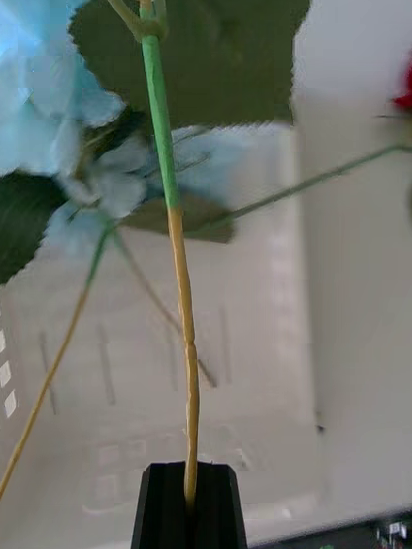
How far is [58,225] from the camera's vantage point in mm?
316

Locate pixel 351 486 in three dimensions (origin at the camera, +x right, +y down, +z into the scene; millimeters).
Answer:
(156, 228, 420)

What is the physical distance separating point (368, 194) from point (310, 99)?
10.7 cm

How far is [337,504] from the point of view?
0.418m

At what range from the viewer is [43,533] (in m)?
0.249

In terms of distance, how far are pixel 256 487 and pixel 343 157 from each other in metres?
0.299

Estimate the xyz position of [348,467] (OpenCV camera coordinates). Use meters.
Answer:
(0.151, 0.206, 0.416)

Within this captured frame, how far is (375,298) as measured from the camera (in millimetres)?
403

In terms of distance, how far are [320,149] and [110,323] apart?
252mm

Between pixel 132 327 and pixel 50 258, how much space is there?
91mm

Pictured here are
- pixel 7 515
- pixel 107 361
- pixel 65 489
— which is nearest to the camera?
pixel 7 515

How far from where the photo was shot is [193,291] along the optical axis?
0.351m

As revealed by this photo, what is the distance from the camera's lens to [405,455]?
43.1cm

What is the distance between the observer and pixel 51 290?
1.059ft

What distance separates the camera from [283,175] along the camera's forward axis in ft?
1.106

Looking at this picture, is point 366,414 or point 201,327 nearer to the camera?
point 201,327

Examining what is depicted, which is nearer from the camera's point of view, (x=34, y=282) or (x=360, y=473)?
(x=34, y=282)

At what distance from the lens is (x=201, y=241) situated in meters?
0.348

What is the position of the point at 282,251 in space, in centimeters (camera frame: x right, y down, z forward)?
(6.8, -2.1, 35.5)

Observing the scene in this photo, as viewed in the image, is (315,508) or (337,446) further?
(337,446)

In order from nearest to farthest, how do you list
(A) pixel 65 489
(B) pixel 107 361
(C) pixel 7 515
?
(C) pixel 7 515 < (A) pixel 65 489 < (B) pixel 107 361

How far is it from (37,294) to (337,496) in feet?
1.212

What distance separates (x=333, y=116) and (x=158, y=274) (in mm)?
222
